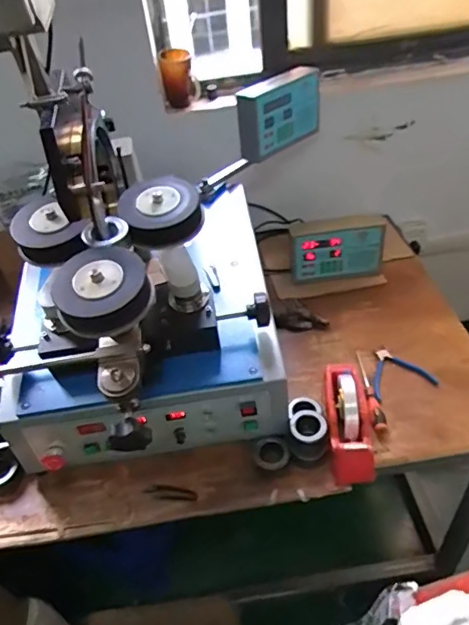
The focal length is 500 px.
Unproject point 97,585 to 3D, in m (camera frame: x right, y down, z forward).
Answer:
(-0.333, 0.662, 1.213)

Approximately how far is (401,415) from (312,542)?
0.591 meters

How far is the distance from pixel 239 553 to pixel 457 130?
127.5 cm

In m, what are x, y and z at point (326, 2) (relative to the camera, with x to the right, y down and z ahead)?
(0.229, -0.772, 1.242)

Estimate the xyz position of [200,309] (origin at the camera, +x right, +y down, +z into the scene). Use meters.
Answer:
(-0.059, -0.005, 0.856)

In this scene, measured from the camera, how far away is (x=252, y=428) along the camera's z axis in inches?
35.30

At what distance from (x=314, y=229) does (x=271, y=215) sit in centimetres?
18.1

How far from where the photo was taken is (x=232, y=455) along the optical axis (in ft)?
3.120

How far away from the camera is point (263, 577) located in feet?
4.405

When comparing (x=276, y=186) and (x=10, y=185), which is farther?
(x=276, y=186)

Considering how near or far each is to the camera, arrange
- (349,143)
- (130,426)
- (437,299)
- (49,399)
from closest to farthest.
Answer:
(130,426)
(49,399)
(437,299)
(349,143)

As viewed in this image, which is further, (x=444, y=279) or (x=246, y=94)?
(x=444, y=279)

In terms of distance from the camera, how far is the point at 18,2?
1.613 ft

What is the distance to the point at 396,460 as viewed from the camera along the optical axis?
2.995 ft

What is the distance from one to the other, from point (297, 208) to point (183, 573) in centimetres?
104.6

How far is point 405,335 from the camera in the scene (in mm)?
1119

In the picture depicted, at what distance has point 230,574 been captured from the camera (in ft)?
4.389

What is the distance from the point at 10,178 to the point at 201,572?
1.134 metres

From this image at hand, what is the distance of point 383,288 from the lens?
1.244 m

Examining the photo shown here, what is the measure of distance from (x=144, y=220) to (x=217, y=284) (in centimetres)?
23.2

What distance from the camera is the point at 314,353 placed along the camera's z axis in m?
1.104

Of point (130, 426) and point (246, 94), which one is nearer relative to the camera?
point (130, 426)

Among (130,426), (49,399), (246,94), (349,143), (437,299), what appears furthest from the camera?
(349,143)
